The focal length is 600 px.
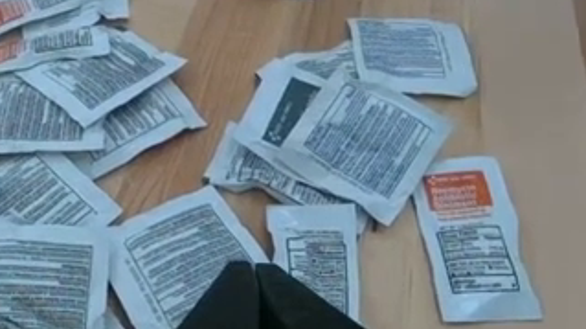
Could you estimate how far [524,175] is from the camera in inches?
9.43

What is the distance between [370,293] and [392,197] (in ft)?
0.12

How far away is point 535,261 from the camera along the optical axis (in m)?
0.22

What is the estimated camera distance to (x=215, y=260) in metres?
0.20

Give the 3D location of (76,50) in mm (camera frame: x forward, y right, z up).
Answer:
(244, -93, 49)

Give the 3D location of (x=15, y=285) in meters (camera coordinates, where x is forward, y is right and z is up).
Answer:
(0.174, -0.087, -0.038)

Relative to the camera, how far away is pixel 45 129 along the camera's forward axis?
21.6cm

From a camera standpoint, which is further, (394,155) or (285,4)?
(285,4)

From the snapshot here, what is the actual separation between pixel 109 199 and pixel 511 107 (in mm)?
167

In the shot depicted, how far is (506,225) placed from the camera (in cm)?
22.2

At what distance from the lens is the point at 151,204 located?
210 mm

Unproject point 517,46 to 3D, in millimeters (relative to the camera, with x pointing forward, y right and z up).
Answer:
(286, 98, 52)

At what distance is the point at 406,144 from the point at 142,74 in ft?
0.36

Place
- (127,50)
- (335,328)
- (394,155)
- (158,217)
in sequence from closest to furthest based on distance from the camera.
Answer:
1. (335,328)
2. (158,217)
3. (394,155)
4. (127,50)

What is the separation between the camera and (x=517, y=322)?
20.1 cm

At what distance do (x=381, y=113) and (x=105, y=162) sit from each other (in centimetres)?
10.5

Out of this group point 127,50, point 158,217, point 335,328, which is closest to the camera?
point 335,328

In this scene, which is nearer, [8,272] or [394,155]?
[8,272]

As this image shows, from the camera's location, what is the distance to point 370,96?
236 mm

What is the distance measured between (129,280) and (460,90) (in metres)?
0.16

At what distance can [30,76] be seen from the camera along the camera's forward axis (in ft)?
0.75

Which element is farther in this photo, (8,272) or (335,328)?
(8,272)
